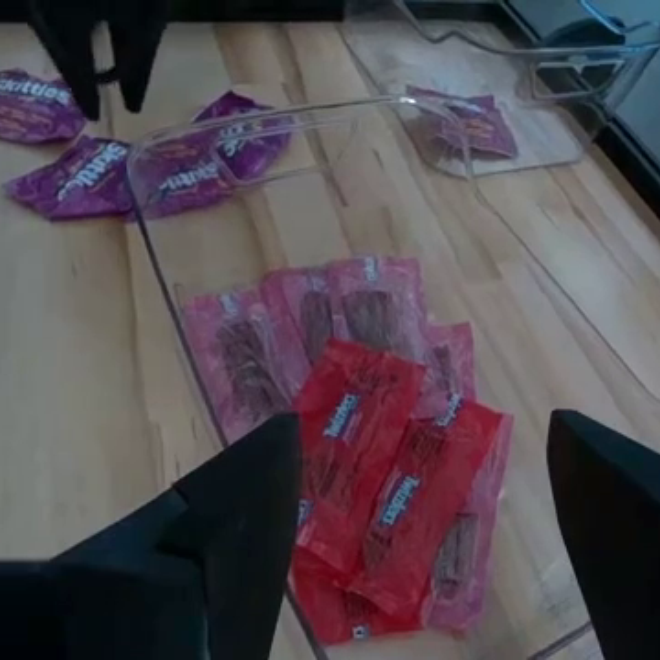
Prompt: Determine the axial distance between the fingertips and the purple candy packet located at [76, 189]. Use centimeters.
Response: 29 cm.

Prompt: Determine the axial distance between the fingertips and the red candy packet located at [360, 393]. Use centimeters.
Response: 17 cm.

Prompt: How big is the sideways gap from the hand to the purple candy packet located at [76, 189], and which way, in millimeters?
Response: Left: 188 mm.

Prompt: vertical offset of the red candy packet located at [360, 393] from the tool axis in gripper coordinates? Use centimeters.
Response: Down: 8 cm.

